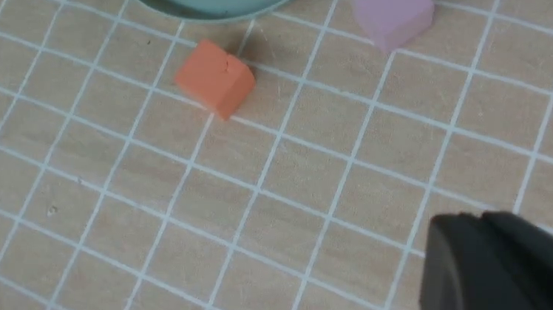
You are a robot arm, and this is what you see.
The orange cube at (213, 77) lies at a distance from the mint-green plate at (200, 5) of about 76mm.
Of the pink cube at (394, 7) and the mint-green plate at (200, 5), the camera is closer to the pink cube.
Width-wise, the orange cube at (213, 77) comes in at 46mm.
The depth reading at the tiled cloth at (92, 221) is 447mm.
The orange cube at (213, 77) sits 421mm from the camera.
